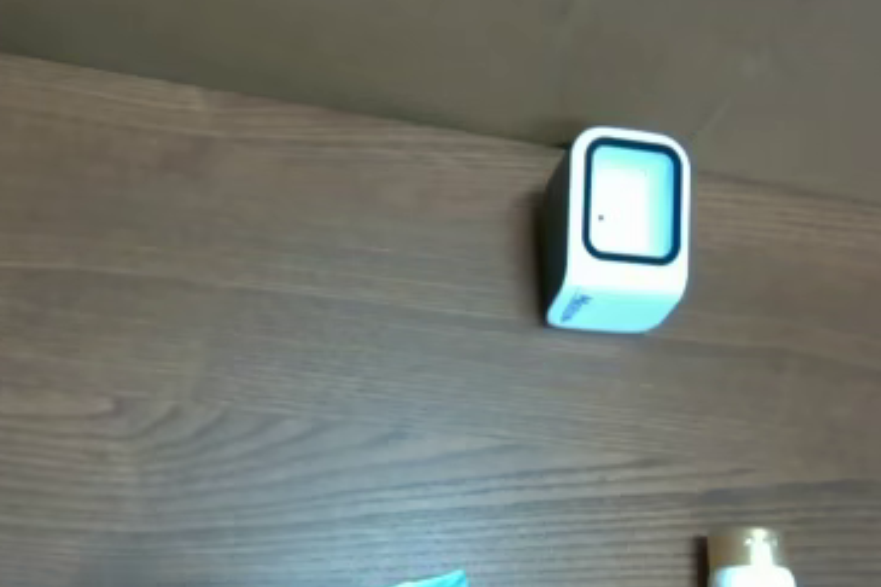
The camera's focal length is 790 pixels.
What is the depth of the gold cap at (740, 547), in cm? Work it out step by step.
Physical size: about 4.5 cm
Edges: (709, 551), (779, 544)
Size in pixels = sqrt((779 - 709)^2 + (551 - 544)^2) = 70 px
Depth = focal length * physical size / size in pixels = 790 * 4.5 / 70 = 50.8 cm
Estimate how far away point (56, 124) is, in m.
0.55
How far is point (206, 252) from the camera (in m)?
0.54
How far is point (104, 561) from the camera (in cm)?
45.2
